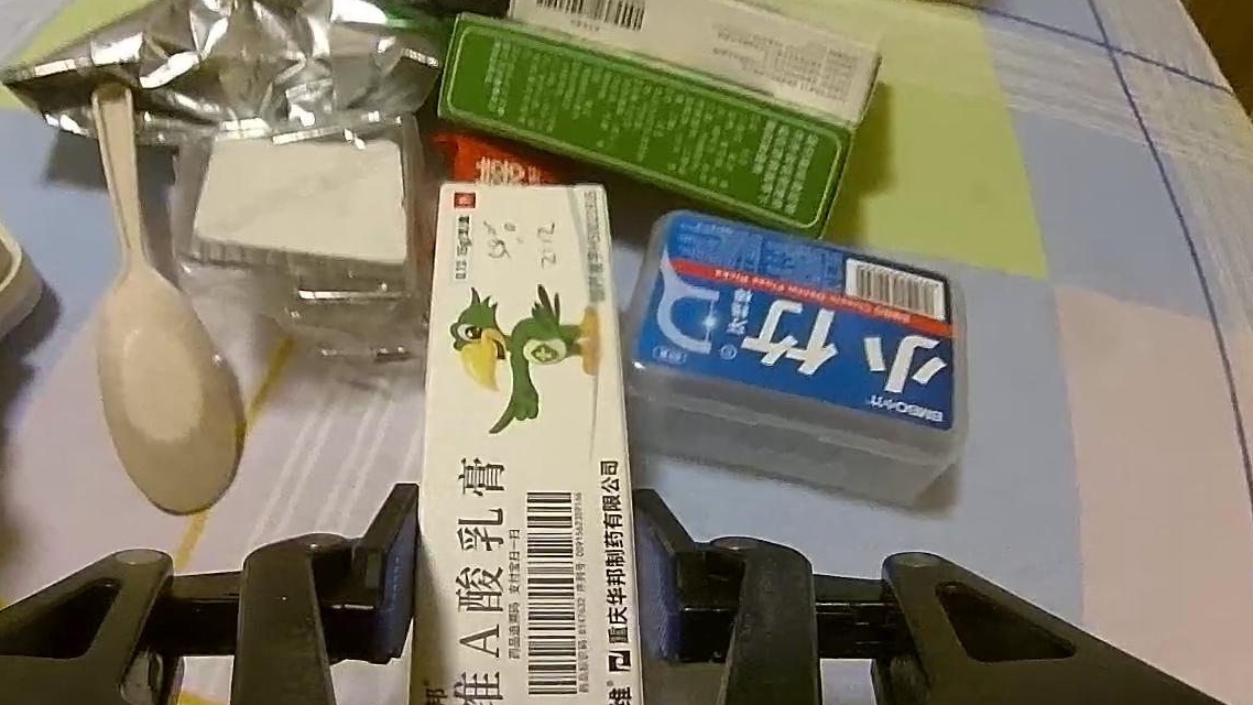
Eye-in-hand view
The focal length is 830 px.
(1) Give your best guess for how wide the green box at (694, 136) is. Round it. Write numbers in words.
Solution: one inch
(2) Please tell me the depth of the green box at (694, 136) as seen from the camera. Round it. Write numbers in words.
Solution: eight inches
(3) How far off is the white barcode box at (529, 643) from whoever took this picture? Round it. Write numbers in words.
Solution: five inches
